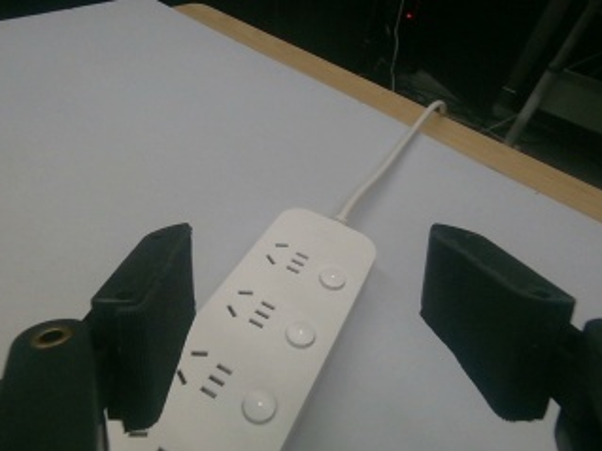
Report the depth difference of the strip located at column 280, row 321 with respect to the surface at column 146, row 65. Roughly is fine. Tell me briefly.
Approximately -24cm.
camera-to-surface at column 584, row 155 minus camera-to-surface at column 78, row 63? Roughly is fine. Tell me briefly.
The gap is 152cm.
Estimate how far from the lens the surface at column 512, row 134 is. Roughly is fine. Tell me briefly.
Estimated at 175cm.
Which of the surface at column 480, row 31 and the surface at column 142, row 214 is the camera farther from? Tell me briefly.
Looks like the surface at column 480, row 31.
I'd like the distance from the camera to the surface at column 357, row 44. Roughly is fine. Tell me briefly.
About 210cm.
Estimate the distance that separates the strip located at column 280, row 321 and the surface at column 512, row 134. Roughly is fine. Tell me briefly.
Best guess: 182cm.
